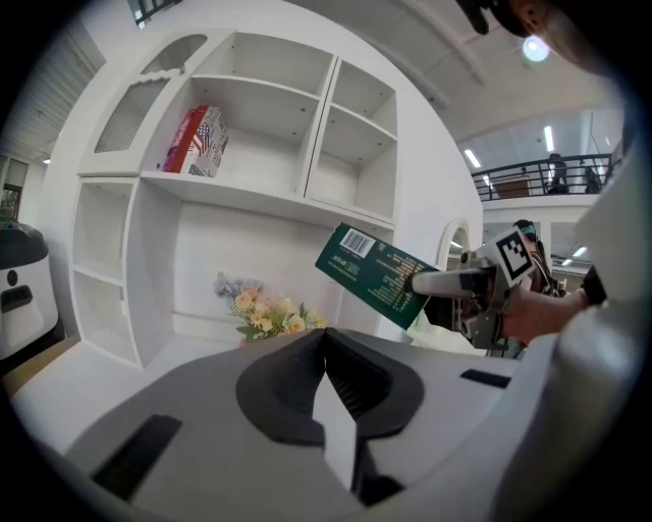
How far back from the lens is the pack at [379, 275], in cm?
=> 19.6 cm
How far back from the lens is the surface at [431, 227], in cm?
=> 90.9 cm
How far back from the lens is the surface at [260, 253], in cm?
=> 55.1 cm
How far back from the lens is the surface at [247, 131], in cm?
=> 46.9 cm
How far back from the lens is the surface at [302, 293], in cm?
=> 61.9 cm
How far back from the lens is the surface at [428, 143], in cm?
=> 86.3 cm
